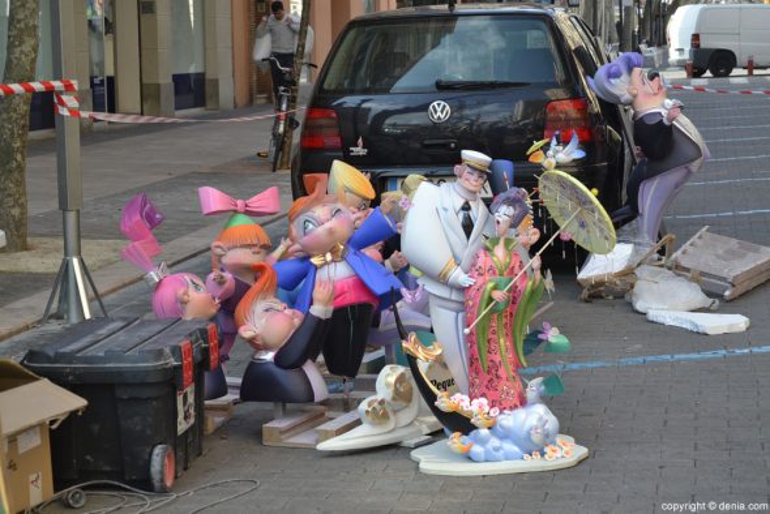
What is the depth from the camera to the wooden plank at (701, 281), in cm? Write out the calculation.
Opposite edges: (671, 269), (728, 290)
Real span across the line of sight ≈ 38.8 cm
Span in pixels = √((728 - 671)² + (290 - 269)²) = 61 px
Focal length ≈ 2420 px
Depth = focal length × real span / span in pixels = 2420 × 38.8 / 61 = 1539.3 cm
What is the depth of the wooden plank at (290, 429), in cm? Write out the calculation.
Opposite edges: (262, 424), (321, 424)
Real span across the line of sight ≈ 25.5 cm
Span in pixels = 321 - 262 = 59 px
Depth = focal length × real span / span in pixels = 2420 × 25.5 / 59 = 1045.9 cm
